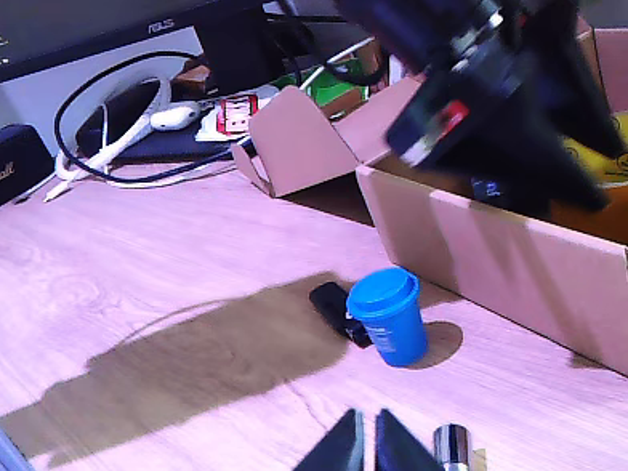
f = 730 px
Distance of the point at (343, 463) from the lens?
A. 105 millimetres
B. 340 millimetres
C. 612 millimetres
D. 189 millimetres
A. 105 millimetres
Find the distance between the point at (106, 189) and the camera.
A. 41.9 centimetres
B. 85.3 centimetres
B. 85.3 centimetres
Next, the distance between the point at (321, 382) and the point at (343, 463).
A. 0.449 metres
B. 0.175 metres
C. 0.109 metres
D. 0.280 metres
D. 0.280 metres
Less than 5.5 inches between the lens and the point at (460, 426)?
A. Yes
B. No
B. No
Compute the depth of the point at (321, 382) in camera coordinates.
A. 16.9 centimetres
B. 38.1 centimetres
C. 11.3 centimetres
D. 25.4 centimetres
B. 38.1 centimetres
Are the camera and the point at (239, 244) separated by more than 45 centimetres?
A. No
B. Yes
B. Yes
